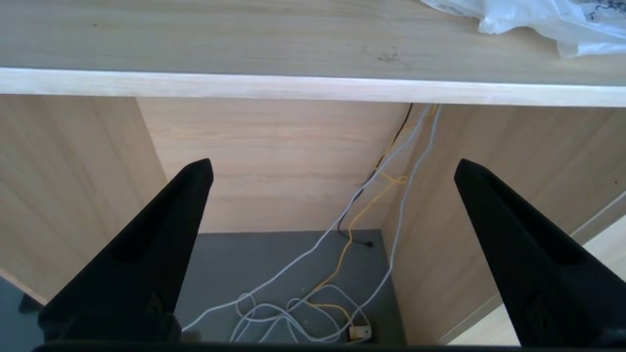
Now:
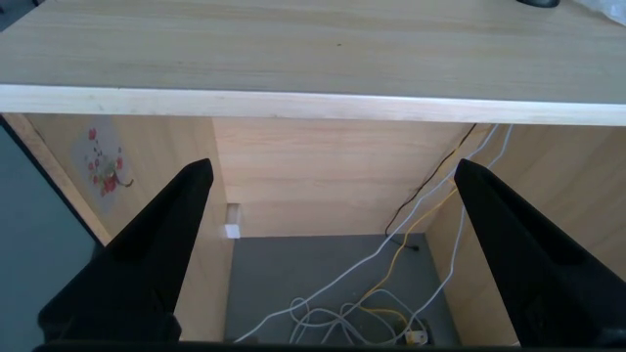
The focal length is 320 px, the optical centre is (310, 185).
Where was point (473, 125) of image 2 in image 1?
[407, 117]
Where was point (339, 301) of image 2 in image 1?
[287, 297]
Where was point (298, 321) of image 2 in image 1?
[243, 315]
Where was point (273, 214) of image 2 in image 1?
[222, 209]
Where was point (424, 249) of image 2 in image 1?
[378, 245]
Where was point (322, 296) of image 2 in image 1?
[269, 291]
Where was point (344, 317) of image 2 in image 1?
[289, 312]
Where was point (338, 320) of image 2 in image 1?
[283, 315]
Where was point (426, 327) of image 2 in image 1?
[372, 322]
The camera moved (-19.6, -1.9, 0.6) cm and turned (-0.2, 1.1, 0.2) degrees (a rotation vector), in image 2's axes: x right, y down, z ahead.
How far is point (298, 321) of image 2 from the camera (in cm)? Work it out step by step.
In image 1: (243, 315)
Lens distortion: small
Corrected for the turn = (243, 315) rotated by (0.2, -1.1, -0.2) degrees = (237, 314)
Disparity in x = 237 - 298 = -61 px
Pixels from centre = 237 - 310 = -73 px
Depth = (focal length * move right - pixels from centre * move ahead) / disparity = (320 * (-19.6) - (-73) * 0.6) / (-61) = (-6272 - (-43.8)) / (-61) = -6228.2 / (-61) = 102.1 cm
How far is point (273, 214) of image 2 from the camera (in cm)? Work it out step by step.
In image 1: (222, 209)
Lens distortion: small
Corrected for the turn = (222, 209) rotated by (0.2, -1.1, -0.2) degrees = (215, 208)
Disparity in x = 215 - 273 = -58 px
Pixels from centre = 215 - 310 = -95 px
Depth = (focal length * move right - pixels from centre * move ahead) / disparity = (320 * (-19.6) - (-95) * 0.6) / (-58) = (-6272 - (-57)) / (-58) = -6215 / (-58) = 107.2 cm
